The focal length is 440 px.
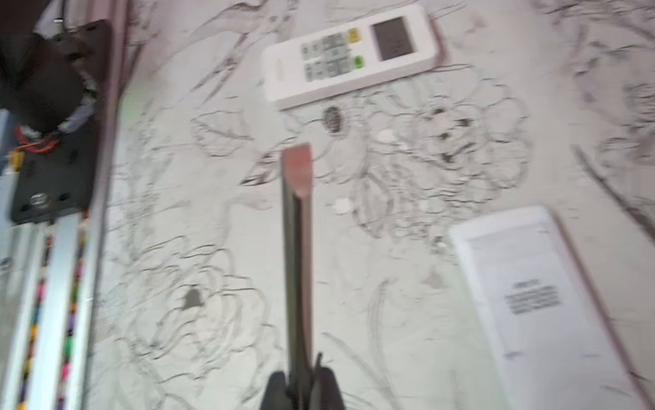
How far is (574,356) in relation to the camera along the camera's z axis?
0.756ft

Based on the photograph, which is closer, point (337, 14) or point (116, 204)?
point (116, 204)

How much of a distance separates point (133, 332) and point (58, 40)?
29.5 cm

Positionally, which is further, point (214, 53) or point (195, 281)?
point (214, 53)

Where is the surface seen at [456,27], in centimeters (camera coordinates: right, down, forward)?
(10.0, -13.1, 33.8)

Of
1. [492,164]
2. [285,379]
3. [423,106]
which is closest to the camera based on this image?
[285,379]

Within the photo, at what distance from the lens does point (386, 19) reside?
33.1 cm

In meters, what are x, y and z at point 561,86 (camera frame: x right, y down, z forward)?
(0.157, -0.076, 0.302)

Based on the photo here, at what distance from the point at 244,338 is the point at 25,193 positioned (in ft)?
0.714

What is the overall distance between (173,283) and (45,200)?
12.9 centimetres

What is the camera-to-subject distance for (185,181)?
33.2cm

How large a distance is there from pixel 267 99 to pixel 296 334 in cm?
28.0

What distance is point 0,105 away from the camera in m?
0.308

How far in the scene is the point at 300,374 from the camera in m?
0.094

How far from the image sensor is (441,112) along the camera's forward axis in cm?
31.2

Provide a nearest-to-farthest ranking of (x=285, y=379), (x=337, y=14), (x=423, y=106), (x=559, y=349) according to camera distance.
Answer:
(x=285, y=379)
(x=559, y=349)
(x=423, y=106)
(x=337, y=14)

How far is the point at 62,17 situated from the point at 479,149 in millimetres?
405

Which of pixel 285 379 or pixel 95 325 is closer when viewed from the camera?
pixel 285 379

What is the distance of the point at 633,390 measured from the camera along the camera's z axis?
221mm

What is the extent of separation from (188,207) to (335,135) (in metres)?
0.120

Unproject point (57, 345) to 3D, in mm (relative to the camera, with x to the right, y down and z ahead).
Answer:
(-183, 88, 299)

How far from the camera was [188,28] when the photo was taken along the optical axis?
0.399 m

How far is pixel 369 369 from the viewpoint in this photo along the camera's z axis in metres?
0.259
